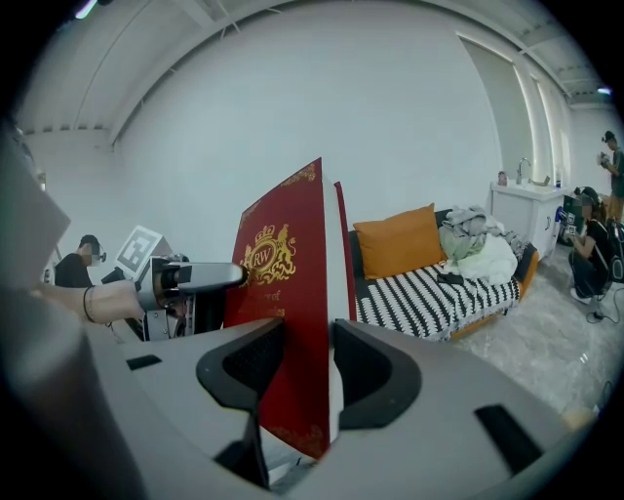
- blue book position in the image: Can't see any blue book.
